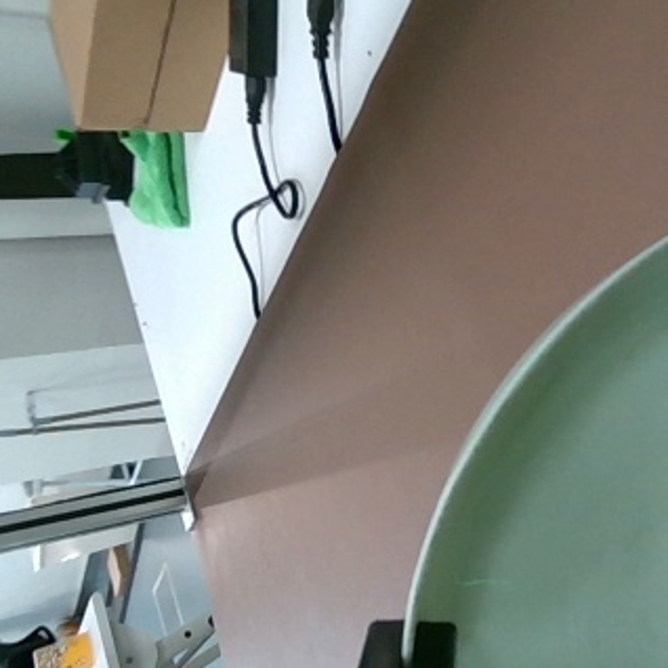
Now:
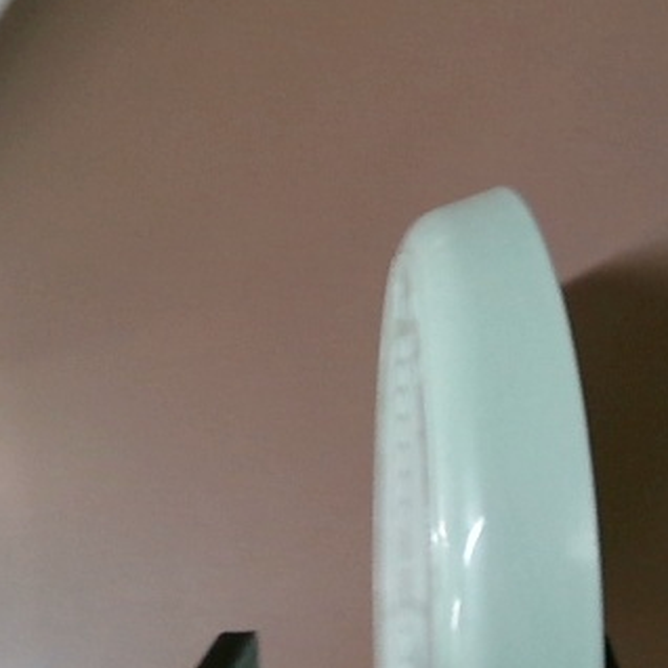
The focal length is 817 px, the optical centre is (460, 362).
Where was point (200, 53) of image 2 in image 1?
out of view
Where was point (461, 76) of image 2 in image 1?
out of view
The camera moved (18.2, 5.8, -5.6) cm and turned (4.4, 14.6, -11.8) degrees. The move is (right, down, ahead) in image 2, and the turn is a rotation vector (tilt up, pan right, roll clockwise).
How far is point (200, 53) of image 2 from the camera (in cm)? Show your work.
In image 1: out of view, so can't triangulate
Estimated depth ≈ 41.7 cm
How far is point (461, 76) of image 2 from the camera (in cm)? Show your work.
In image 1: out of view, so can't triangulate
Estimated depth ≈ 30.2 cm
